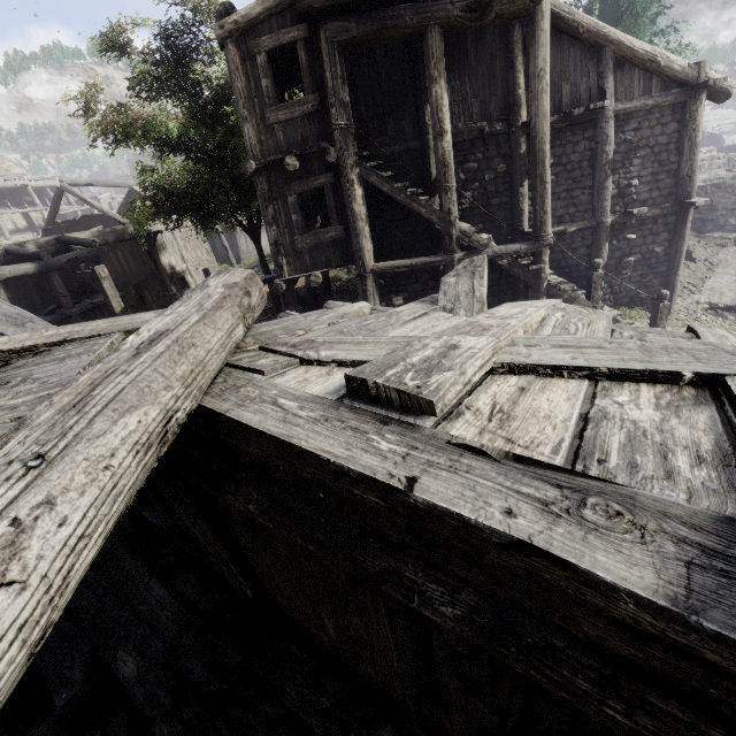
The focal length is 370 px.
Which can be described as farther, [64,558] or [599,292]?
[599,292]

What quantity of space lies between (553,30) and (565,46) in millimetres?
493

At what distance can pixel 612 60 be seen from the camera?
31.7ft

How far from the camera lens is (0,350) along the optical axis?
2352 millimetres

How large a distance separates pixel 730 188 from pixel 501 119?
16.9 metres

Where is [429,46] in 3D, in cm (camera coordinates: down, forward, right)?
(-687, 787, 132)

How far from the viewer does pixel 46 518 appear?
37.4 inches

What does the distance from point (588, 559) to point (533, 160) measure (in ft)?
33.2

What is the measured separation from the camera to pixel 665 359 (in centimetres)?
198

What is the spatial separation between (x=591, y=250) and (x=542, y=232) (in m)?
3.49

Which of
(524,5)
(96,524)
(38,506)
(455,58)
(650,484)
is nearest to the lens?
(38,506)

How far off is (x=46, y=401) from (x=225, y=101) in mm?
16694

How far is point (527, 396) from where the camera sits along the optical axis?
1785 mm

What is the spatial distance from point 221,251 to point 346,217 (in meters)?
29.3

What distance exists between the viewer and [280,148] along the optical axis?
29.0ft

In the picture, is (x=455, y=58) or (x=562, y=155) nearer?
(x=455, y=58)

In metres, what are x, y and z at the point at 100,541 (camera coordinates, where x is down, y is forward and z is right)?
(0.51, 1.08, -0.78)

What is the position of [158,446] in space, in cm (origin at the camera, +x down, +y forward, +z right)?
(30, 138, -79)

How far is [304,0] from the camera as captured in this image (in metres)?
7.38

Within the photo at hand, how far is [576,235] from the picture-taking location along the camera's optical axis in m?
11.5

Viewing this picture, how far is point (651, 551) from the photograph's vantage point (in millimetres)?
1024

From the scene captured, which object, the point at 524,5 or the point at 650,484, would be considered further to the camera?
the point at 524,5

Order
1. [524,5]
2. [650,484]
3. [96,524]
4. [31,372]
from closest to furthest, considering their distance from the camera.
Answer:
[96,524], [650,484], [31,372], [524,5]
